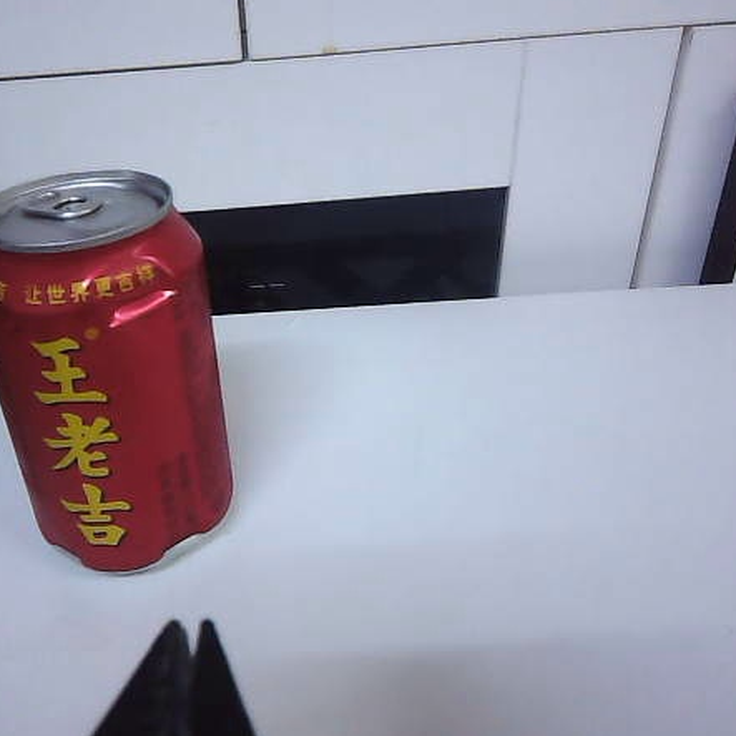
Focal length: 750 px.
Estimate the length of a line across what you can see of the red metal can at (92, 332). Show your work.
Actual size ≈ 11.9 cm
Edge pixels: (70, 174), (126, 572)
Apparent size = √((126 - 70)² + (572 - 174)²) = 402 px
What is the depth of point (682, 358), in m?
0.324
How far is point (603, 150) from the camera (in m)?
0.383
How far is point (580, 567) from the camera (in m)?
0.230
